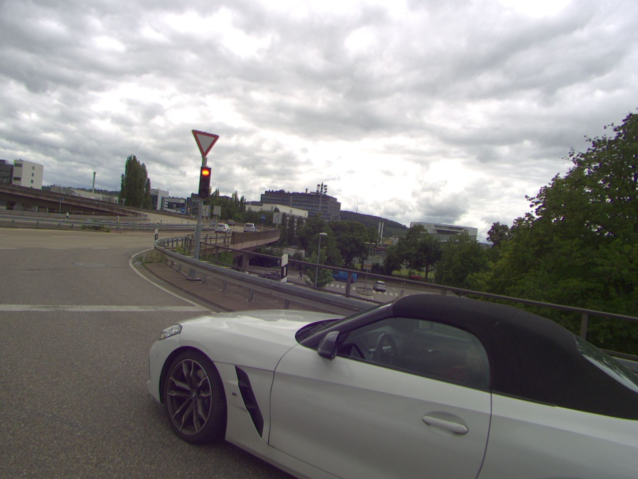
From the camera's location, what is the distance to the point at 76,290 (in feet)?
26.9

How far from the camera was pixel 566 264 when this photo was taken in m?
14.2

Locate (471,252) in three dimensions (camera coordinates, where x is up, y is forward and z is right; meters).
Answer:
(-1.64, 52.43, 20.00)

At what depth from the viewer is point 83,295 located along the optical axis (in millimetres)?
7663

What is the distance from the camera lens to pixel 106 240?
26.6 metres

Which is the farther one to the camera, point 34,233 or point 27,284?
point 34,233

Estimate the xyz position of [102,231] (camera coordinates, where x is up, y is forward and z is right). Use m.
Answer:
(0.65, 34.15, -19.10)

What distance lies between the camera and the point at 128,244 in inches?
979

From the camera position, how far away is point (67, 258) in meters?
14.1

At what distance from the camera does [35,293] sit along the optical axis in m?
7.28

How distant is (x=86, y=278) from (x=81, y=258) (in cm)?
570

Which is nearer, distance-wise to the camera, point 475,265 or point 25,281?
point 25,281

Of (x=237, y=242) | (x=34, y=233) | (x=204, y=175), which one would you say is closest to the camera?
(x=204, y=175)

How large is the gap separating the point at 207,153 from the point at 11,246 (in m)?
9.80

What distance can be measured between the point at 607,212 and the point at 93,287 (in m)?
17.3

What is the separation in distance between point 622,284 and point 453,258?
38.6 meters

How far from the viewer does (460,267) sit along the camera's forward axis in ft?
171

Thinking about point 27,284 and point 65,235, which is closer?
point 27,284

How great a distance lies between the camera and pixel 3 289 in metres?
7.18

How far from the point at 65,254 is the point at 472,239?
55.8 m

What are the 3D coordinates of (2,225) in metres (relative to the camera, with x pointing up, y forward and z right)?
(0.91, 25.37, -20.87)

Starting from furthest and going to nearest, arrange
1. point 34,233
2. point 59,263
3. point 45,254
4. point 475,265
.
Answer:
1. point 475,265
2. point 34,233
3. point 45,254
4. point 59,263

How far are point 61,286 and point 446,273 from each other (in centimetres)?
5912
